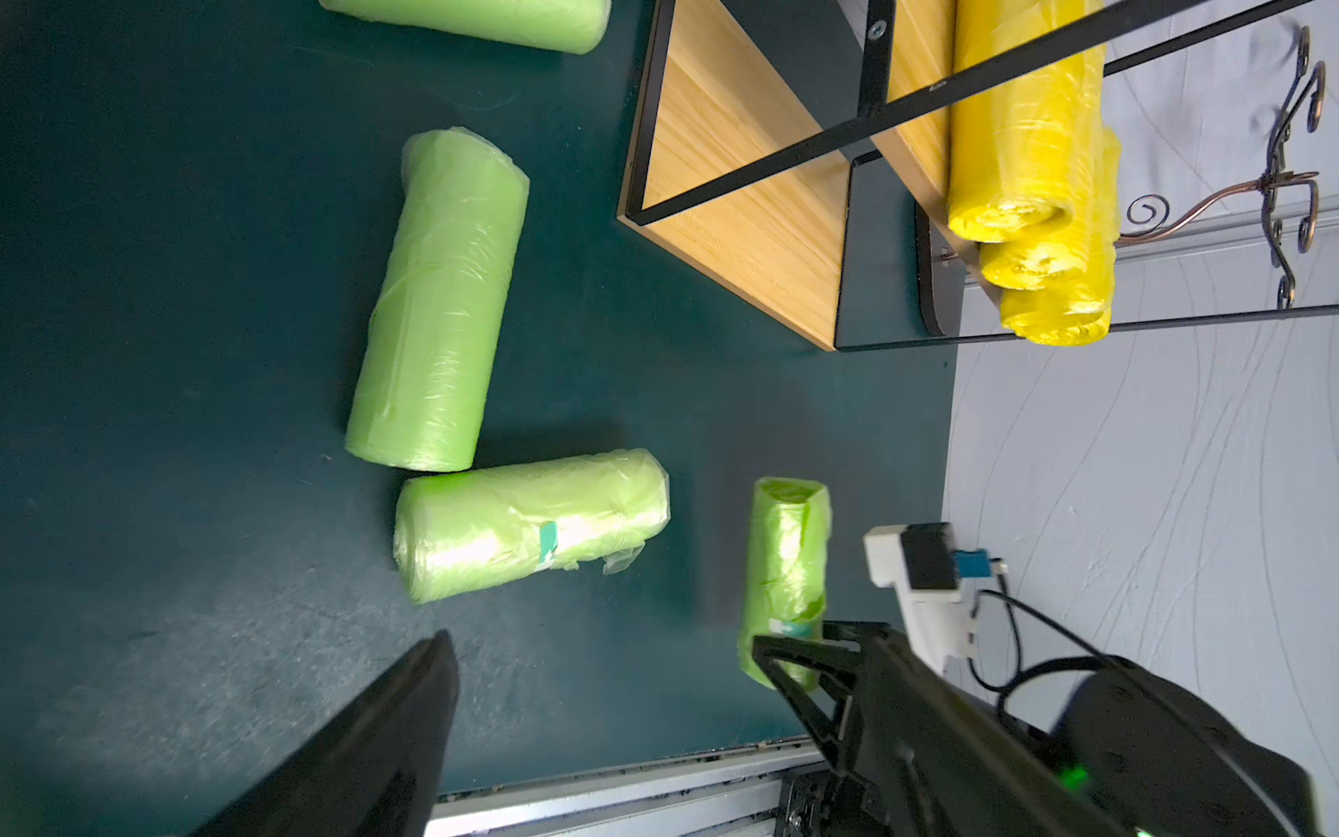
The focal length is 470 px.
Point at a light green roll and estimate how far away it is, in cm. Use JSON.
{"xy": [792, 507], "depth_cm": 29.9}
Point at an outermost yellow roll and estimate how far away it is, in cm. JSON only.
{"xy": [1011, 155], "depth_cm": 20.1}
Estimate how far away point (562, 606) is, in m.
0.285
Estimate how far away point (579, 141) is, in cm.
29.3
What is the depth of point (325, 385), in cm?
20.7
